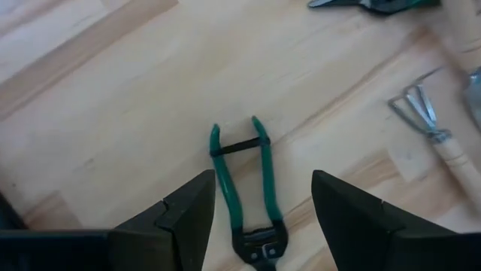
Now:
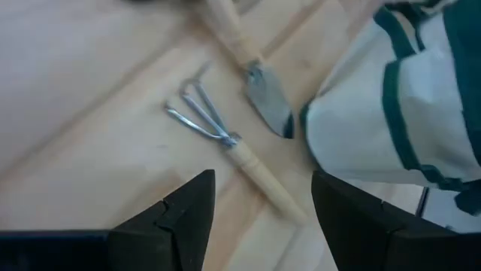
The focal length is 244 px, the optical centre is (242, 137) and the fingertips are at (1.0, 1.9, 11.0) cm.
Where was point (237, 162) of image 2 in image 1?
[442, 155]
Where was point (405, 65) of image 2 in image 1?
out of view
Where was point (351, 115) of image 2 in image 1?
out of view
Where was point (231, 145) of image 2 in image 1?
[440, 140]
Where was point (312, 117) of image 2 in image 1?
out of view
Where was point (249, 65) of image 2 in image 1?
[474, 71]
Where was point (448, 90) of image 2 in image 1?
out of view
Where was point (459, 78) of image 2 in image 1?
out of view
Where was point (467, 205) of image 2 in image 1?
out of view
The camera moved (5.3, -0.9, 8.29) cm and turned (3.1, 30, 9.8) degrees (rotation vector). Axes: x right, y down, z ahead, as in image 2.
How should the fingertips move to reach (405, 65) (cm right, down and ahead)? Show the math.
Same point in image 1: out of view, so can't triangulate
Estimated depth ≈ 15.5 cm
Right of the camera ≈ 10.5 cm
Down from the camera ≈ -4.7 cm
Offset = (right, down, depth) − fingertips = (10.5, -4.7, 15.5) − (1.0, 1.9, 11.0) = (9.5, -6.6, 4.5) cm
Is that point where the fingertips would close? no
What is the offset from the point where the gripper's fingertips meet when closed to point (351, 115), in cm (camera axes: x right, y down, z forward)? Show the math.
Same point in image 1: out of view, so can't triangulate
Estimated depth ≈ 19.3 cm
Right of the camera = (x − centre x) × depth / focal length = (351 − 242) × 19.3 / 244 = 8.6 cm
Down from the camera = (y − centre y) × depth / focal length = (115 − 137) × 19.3 / 244 = -1.7 cm
Offset = (right, down, depth) − fingertips = (8.6, -1.7, 19.3) − (1.0, 1.9, 11.0) = (7.6, -3.6, 8.3) cm
Is that point where the fingertips would close? no
